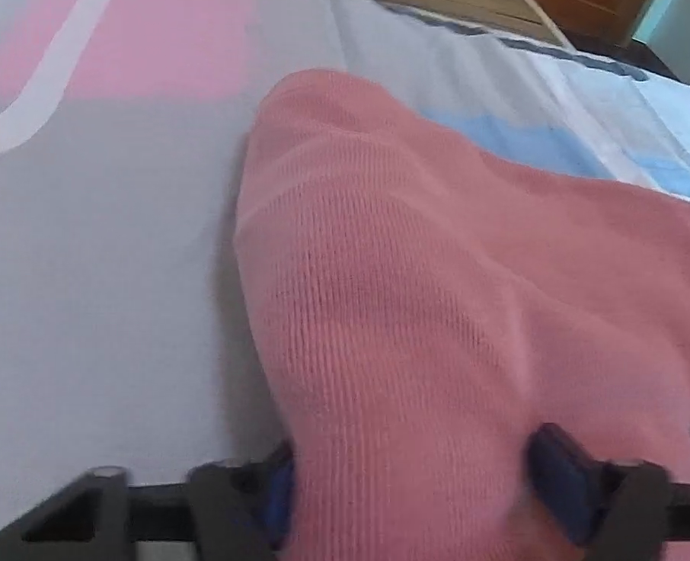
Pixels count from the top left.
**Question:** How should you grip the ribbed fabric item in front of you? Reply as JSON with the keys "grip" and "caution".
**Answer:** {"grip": "pinch a fold of the fabric between both fingers", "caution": "lift slowly so the knit doesn't snag or stretch"}

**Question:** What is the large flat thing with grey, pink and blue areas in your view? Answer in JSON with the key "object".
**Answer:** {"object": "patterned bed sheet"}

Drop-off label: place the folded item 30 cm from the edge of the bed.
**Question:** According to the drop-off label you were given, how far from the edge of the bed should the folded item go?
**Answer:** It should go 30 cm from the edge of the bed.

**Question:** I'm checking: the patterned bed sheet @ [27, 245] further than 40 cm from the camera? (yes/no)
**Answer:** no

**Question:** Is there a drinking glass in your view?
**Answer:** No, there isn't.

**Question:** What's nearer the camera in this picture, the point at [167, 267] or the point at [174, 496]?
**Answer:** point at [174, 496]

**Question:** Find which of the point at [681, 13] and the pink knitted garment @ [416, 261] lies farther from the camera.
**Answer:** point at [681, 13]

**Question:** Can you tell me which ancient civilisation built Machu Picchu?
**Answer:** The Inca.

